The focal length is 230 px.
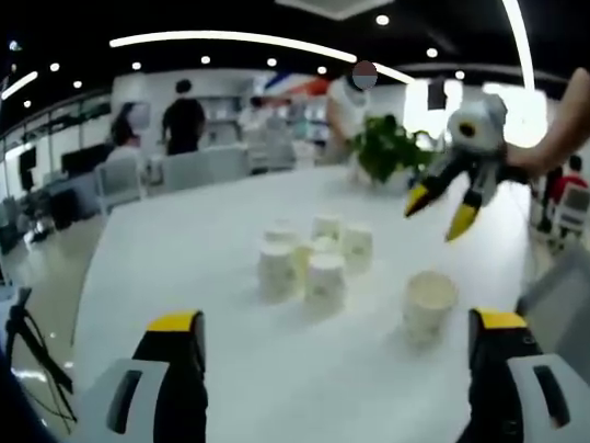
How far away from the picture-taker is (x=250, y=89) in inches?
178.05

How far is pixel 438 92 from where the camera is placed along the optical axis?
1.679 meters

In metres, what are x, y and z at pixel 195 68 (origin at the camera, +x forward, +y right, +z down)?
(3.772, -2.217, -3.092)

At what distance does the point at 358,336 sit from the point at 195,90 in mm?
5165

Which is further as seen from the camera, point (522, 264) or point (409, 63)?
point (409, 63)

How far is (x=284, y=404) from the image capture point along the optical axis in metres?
0.197

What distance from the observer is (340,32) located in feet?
9.631

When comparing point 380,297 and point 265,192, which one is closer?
point 380,297

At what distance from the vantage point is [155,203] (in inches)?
34.16

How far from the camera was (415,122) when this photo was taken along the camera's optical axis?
172.75 inches

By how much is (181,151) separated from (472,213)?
8.372 feet

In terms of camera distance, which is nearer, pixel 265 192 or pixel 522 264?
pixel 522 264

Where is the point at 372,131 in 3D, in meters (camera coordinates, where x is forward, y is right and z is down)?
(0.797, 0.286, -0.342)

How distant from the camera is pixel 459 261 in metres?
0.414

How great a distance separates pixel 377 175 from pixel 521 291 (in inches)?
25.87

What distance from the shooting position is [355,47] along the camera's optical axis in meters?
3.472

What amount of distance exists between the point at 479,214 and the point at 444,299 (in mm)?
658
